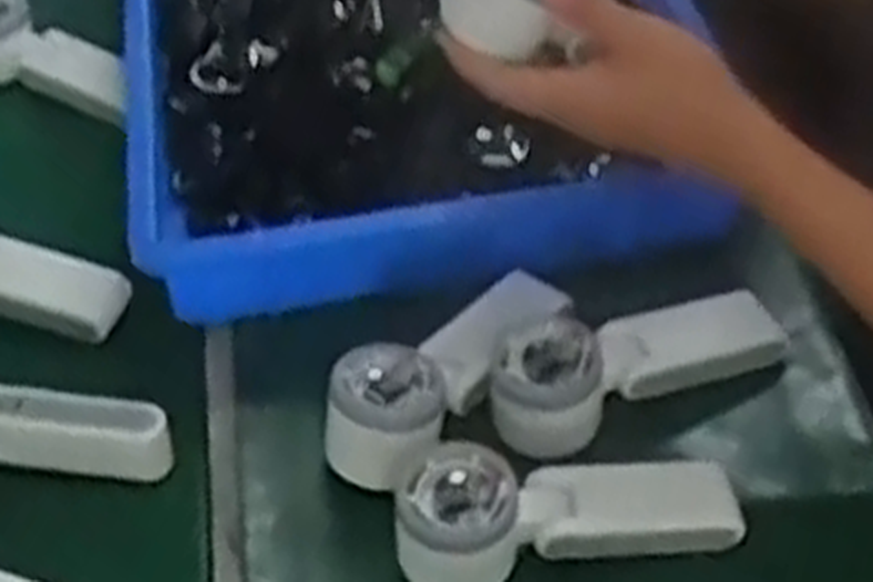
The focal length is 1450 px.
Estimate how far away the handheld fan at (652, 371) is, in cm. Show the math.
Endpoints: (492, 419), (758, 299)
Actual size ≈ 15.8 cm
Size in pixels = sqrt((758 - 492)^2 + (419 - 299)^2) = 292 px
Distance = focal length * actual size / size in pixels = 1450 * 15.8 / 292 = 78.5 cm
